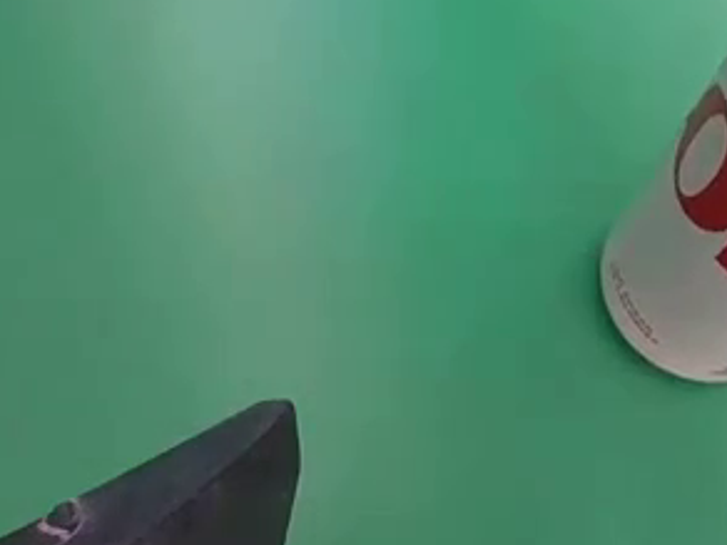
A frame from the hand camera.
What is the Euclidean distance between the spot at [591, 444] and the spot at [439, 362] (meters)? Best guess: 0.051 m.
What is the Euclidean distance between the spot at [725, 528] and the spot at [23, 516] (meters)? Best guess: 0.193 m.
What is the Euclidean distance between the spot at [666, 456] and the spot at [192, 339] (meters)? Best guess: 0.143 m.
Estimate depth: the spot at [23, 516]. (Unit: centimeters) Its depth is about 22.7 cm.
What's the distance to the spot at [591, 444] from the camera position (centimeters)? It's 23.1 cm away.
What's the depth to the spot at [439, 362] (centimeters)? The depth is 24.2 cm.
